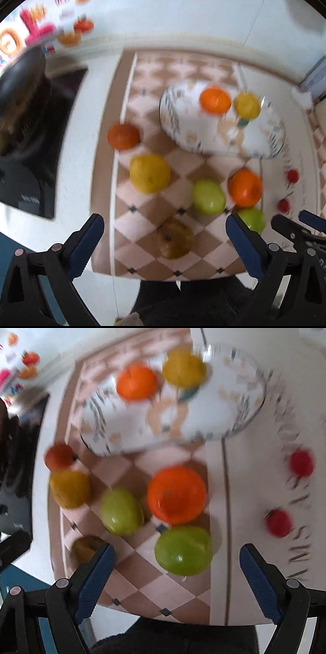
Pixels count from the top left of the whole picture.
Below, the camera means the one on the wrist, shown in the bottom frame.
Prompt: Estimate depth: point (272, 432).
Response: 0.186 metres.

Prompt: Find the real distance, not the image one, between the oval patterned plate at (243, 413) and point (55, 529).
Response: 0.369 metres.

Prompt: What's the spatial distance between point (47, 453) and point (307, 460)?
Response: 0.369 metres.

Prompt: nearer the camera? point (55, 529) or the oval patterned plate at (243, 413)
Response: The oval patterned plate at (243, 413).

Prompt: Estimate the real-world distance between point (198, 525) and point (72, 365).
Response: 0.512 metres.

